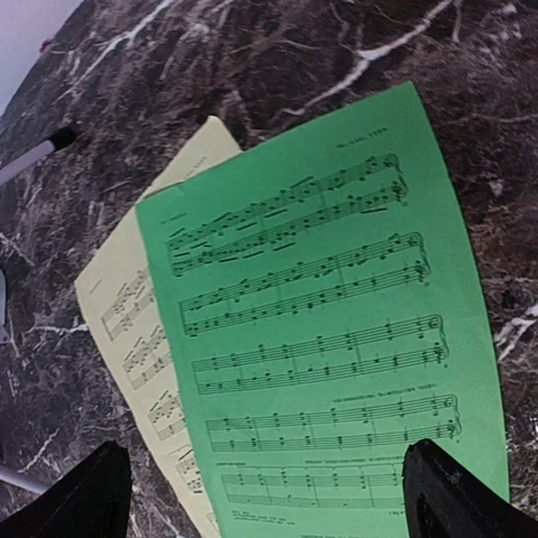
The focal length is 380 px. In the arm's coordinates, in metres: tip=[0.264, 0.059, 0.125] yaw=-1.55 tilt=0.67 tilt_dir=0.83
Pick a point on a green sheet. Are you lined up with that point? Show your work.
Green sheet: pixel (318, 296)
Going straight down, the gripper lands at: (376, 366)
Gap right in the picture ≈ -0.033 m
Gap up in the picture ≈ 0.038 m
Picture right, in the arm's axes = (cos(yaw), sin(yaw)) = (cos(-1.55), sin(-1.55)) = (0.021, -1.000)
Picture up, in the arm's axes = (-sin(yaw), cos(yaw)) = (1.000, 0.021)
Move = gap right * picture right + gap up * picture up = -0.033 * (0.021, -1.000) + 0.038 * (1.000, 0.021) = (0.037, 0.034) m
Goal = tip + move = (0.264, 0.059) + (0.037, 0.034) = (0.301, 0.093) m
Distance to move = sqrt(0.037^2 + 0.034^2) = 0.050 m
Lined up (within 0.02 m)? 0.050 >= 0.02, so no
